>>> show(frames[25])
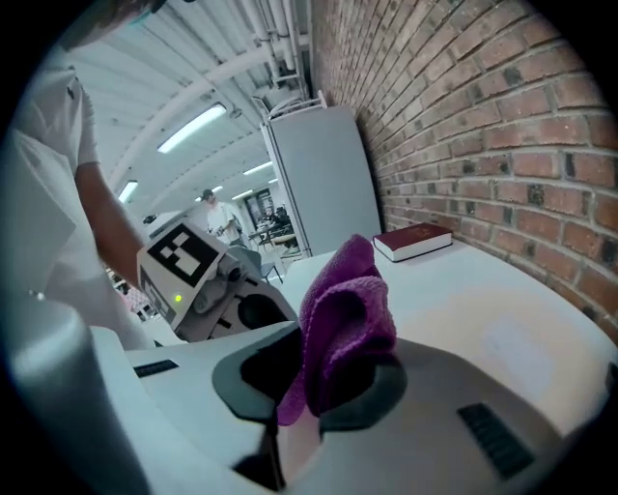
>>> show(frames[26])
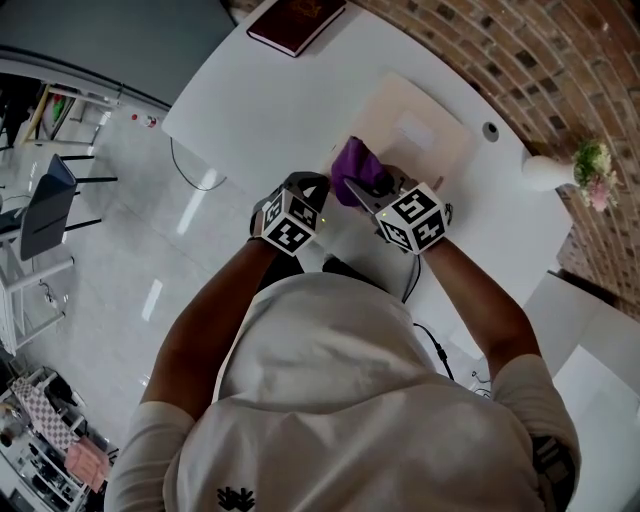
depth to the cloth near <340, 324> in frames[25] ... 0.082 m
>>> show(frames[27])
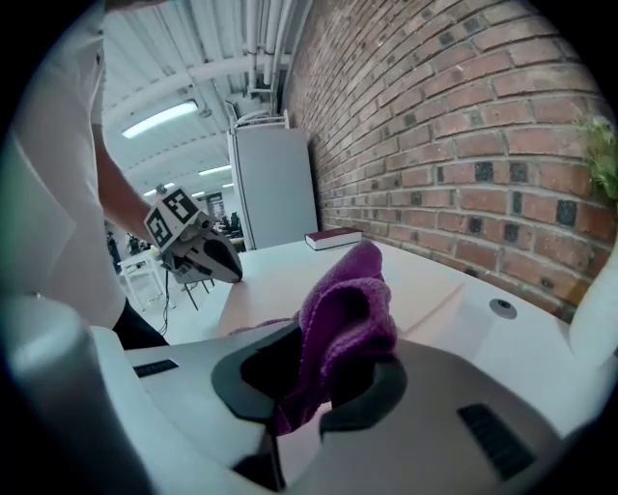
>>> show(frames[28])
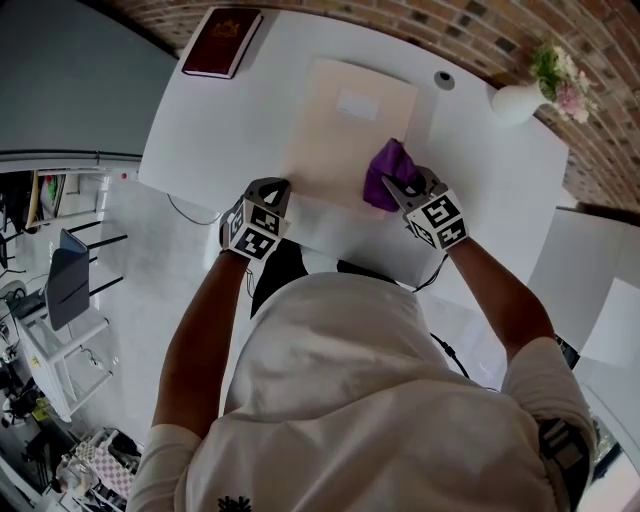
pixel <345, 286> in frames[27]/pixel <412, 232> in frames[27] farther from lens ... Pixel <412, 232> in frames[27]
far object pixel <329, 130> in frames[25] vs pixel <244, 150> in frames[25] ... Pixel <244, 150> in frames[25]
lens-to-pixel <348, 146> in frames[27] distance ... 0.627 m
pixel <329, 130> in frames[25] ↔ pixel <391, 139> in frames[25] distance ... 0.382 m
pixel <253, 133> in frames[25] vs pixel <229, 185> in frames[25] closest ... Pixel <253, 133> in frames[25]
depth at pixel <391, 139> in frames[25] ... 0.558 m
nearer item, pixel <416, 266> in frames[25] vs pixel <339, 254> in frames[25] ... Pixel <339, 254> in frames[25]
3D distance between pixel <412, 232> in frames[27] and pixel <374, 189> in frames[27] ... 0.241 m
